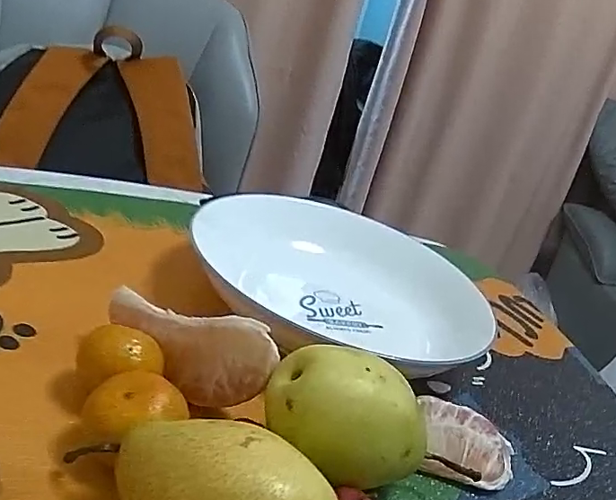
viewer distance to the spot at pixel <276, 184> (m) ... 1.80
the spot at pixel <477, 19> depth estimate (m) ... 1.72
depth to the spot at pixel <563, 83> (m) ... 1.94
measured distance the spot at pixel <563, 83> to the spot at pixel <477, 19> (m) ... 0.40
